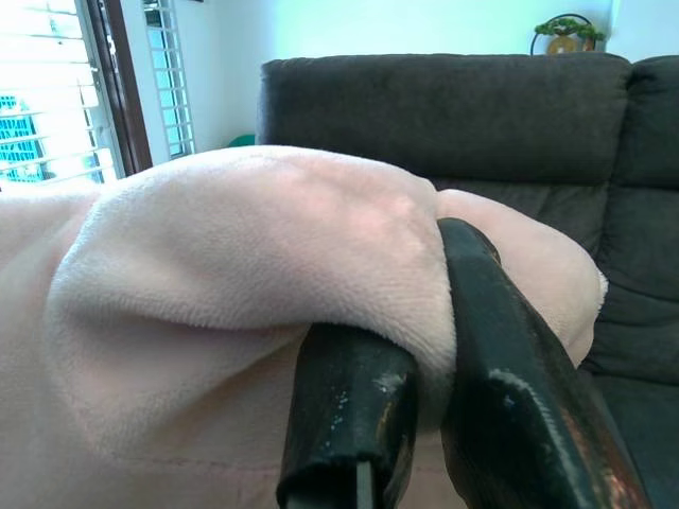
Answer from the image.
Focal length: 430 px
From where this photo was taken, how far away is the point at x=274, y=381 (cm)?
Close to 7.5 centimetres.

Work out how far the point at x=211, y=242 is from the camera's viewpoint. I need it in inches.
2.5 inches, roughly.

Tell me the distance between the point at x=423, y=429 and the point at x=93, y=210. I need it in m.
It's about 0.072 metres.

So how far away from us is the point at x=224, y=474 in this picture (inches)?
Depth: 3.3 inches.

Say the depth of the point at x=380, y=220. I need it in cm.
Approximately 6.7 centimetres.

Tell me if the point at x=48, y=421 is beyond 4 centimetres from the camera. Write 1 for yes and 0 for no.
1

